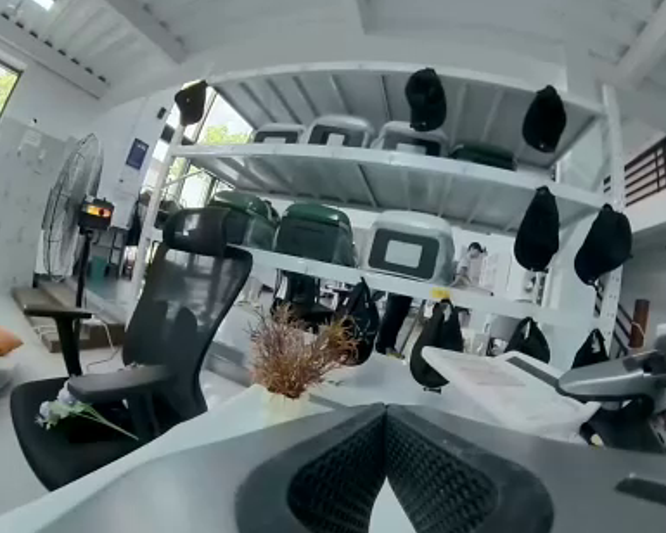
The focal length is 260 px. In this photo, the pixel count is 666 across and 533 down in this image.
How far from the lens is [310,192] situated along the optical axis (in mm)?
1516

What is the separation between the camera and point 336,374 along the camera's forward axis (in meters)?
0.930

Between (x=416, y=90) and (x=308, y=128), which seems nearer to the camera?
(x=416, y=90)

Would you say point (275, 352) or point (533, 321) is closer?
point (275, 352)

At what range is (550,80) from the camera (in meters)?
1.186

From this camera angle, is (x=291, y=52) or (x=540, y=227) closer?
(x=540, y=227)

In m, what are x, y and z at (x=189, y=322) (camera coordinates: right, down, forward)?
(-0.466, 0.175, 0.803)

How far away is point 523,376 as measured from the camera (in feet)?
0.653

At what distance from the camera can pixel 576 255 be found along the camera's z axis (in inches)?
23.73

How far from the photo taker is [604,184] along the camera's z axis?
2.127 ft

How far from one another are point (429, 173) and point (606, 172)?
706 millimetres

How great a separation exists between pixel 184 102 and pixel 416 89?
1.099 m

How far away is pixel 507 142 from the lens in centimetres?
111.3

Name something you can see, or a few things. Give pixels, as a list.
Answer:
- calculator [499,371]

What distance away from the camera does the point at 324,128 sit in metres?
1.073

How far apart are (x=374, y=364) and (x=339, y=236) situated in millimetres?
605

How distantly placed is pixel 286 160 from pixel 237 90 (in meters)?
0.628

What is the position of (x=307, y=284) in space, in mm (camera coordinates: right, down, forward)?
(-178, 123, 1785)
